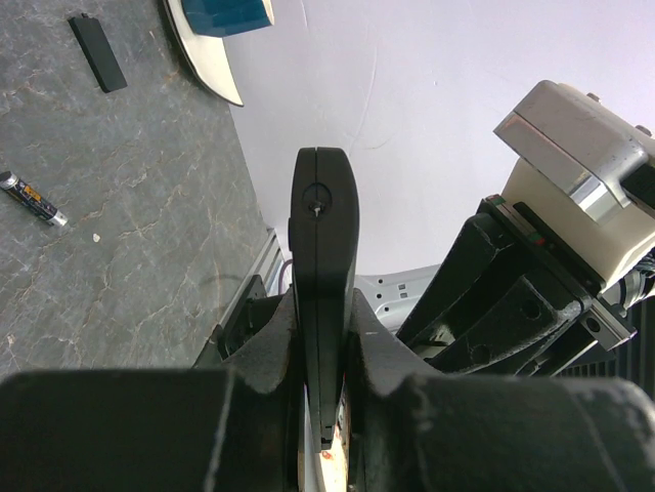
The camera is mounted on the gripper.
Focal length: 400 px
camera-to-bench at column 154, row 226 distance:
0.370 m
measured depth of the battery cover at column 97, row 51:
0.333 m
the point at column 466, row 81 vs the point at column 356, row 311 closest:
the point at column 356, row 311
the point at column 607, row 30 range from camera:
0.685 m
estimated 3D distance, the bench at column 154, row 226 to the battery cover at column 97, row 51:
0.152 m
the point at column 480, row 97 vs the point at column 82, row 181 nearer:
the point at column 82, row 181
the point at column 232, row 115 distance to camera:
0.736 m
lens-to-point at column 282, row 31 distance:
0.694 m
